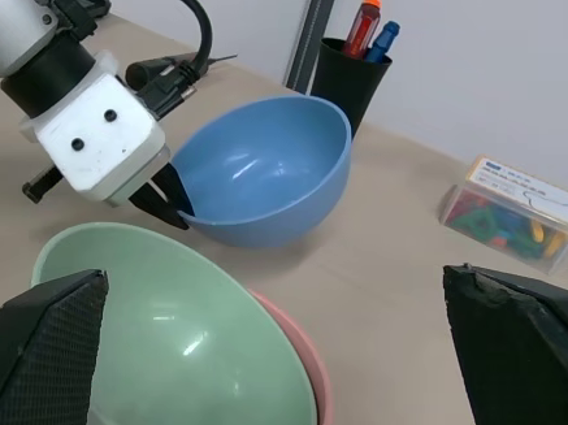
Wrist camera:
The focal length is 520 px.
Query: What's the camera's distance to the salmon-pink bowl at pixel x=322, y=412, in centimetres?
Result: 25
Query: How far is it from the salmon-pink bowl at pixel x=322, y=412 over to the spot at pixel x=428, y=187, in centimetres?
Result: 42
Query: How far away from the viewer does the spot at pixel x=143, y=131 sit, in centimetres?
Result: 27
Query: Looking at this photo, what's the depth of the spot at pixel x=520, y=198, in centimetres?
Result: 52
Query: Please estimate how far the spot at pixel x=78, y=315 lies from the spot at pixel x=520, y=198. In centimetres, please.
Result: 52
